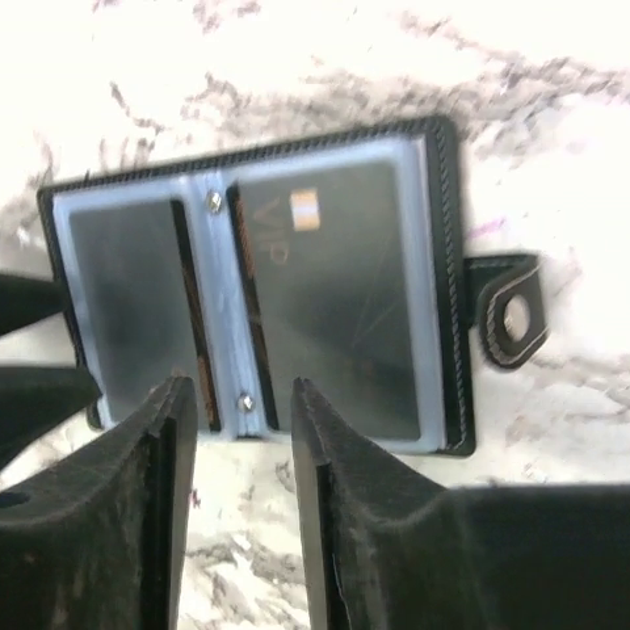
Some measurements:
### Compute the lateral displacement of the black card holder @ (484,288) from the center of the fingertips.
Should be 6.8 centimeters right.

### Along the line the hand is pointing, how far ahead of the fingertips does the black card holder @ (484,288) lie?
Around 2.8 centimeters forward.

